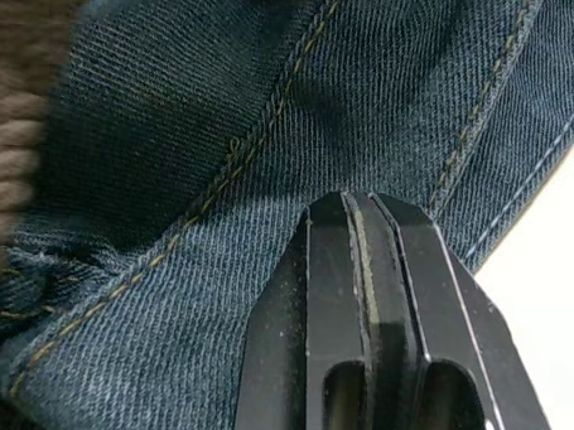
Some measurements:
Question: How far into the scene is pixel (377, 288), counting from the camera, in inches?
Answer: 2.5

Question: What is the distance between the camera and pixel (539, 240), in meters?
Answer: 0.100

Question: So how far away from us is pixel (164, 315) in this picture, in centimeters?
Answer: 8.5

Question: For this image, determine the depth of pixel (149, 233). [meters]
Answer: 0.097

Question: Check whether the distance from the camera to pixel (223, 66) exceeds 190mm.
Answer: No.

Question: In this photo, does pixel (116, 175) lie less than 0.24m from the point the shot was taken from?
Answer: Yes.

